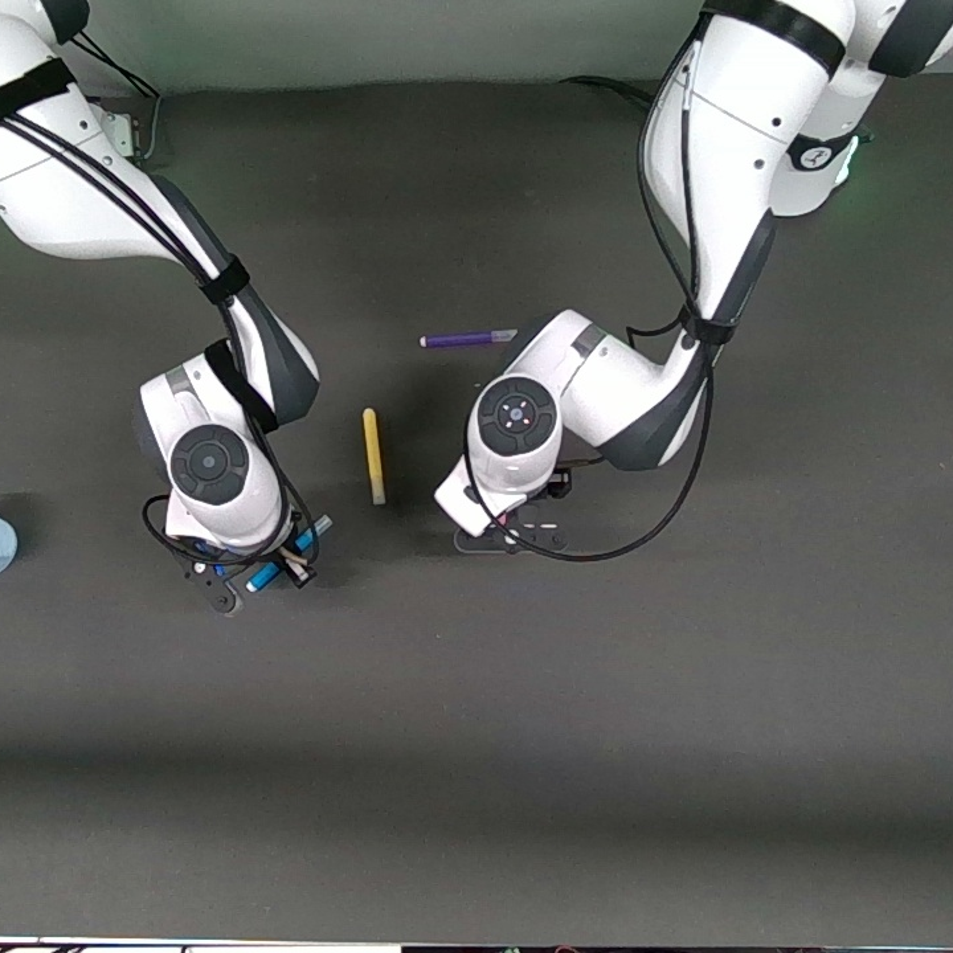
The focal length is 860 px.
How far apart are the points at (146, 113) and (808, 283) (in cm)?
100.9
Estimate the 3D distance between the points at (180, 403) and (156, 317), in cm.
48.5
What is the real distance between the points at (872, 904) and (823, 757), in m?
0.152
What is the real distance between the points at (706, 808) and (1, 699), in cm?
82.7
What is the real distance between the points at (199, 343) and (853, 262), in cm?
91.3
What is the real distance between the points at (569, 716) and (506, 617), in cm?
13.6
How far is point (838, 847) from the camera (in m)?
0.940
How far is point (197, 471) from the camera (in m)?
0.735
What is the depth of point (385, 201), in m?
1.253
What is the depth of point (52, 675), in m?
1.037
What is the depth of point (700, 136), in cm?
65.3
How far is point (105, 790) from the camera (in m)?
0.994
